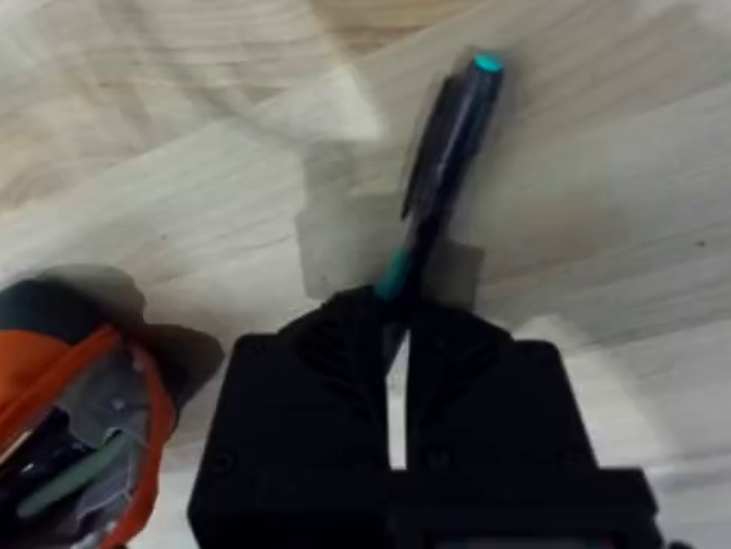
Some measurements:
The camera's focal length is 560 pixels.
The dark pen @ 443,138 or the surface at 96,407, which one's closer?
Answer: dark pen @ 443,138
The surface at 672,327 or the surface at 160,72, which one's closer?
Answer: surface at 160,72
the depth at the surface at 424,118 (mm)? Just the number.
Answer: 159
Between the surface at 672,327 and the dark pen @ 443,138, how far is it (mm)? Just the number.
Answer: 111
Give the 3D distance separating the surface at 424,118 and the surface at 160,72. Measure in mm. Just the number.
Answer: 75
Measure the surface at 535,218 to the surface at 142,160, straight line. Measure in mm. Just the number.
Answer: 125
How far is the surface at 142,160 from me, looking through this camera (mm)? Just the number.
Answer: 177
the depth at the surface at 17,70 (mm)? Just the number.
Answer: 162
